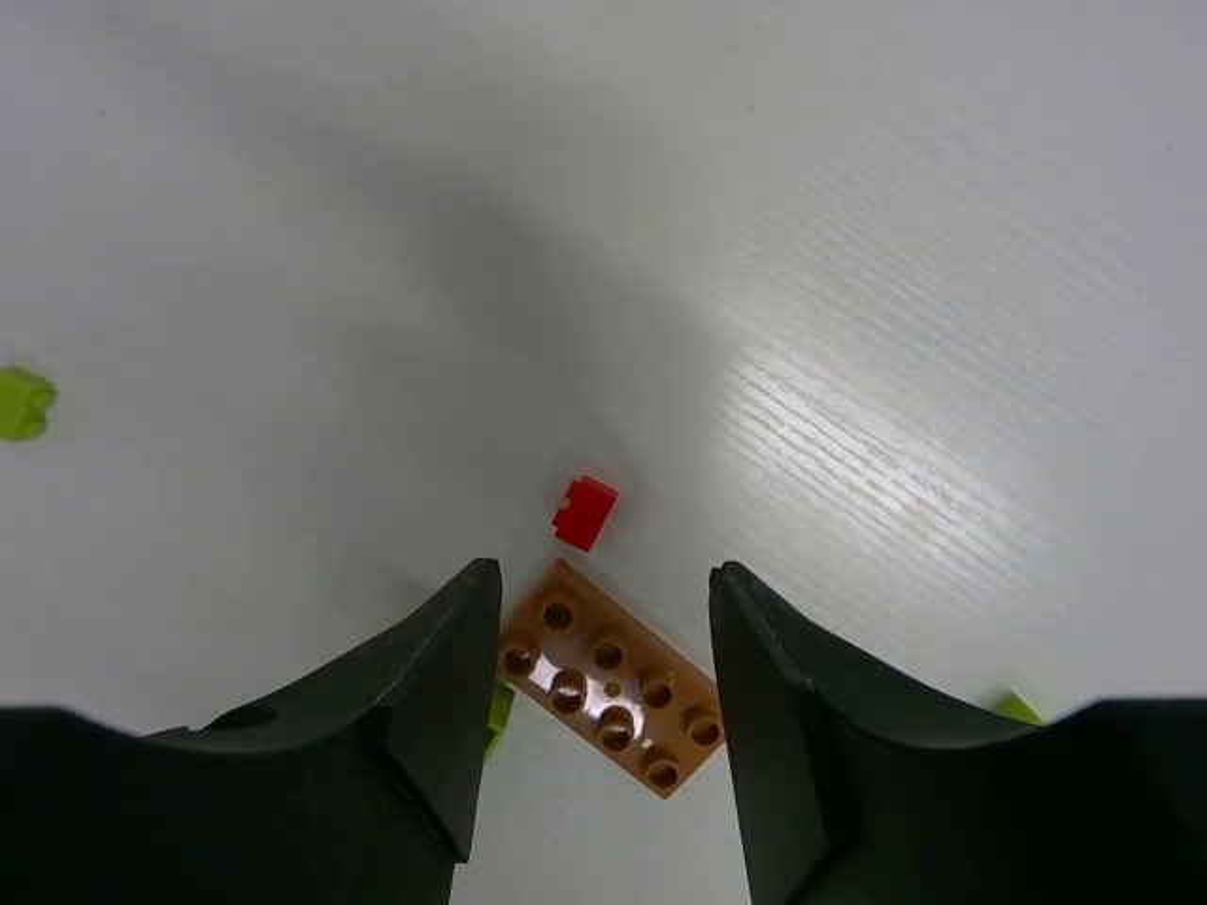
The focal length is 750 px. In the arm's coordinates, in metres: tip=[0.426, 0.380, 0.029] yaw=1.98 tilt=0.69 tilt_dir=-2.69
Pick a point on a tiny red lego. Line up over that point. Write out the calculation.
Tiny red lego: at (585, 511)
Going straight down, the gripper lands at: (609, 524)
Gap right in the image ≈ -0.006 m
Gap up in the image ≈ 0.004 m
Image right, in the arm's axes = (cos(yaw), sin(yaw)) = (cos(1.98), sin(1.98)) = (-0.398, 0.917)
Image up, in the arm's axes = (-sin(yaw), cos(yaw)) = (-0.917, -0.398)
Move = gap right × image right + gap up × image up = -0.006 × (-0.398, 0.917) + 0.004 × (-0.917, -0.398) = (-0.001, -0.007) m
Goal = tip + move = (0.426, 0.380) + (-0.001, -0.007) = (0.425, 0.373) m
Distance to move = √((-0.001)² + (-0.007)²) = 0.007 m
Lined up before the move (within 0.02 m)? 0.007 < 0.02, so yes
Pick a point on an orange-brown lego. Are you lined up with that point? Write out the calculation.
Orange-brown lego: at (613, 679)
Going straight down, the gripper lands at: (609, 524)
Gap right in the image ≈ 0.001 m
Gap up in the image ≈ -0.040 m
Image right, in the arm's axes = (cos(yaw), sin(yaw)) = (cos(1.98), sin(1.98)) = (-0.398, 0.917)
Image up, in the arm's axes = (-sin(yaw), cos(yaw)) = (-0.917, -0.398)
Move = gap right × image right + gap up × image up = 0.001 × (-0.398, 0.917) + (-0.040) × (-0.917, -0.398) = (0.036, 0.017) m
Goal = tip + move = (0.426, 0.380) + (0.036, 0.017) = (0.462, 0.397) m
Distance to move = √(0.036² + 0.017²) = 0.040 m
Lined up (within 0.02 m)? 0.040 ≥ 0.02, so no
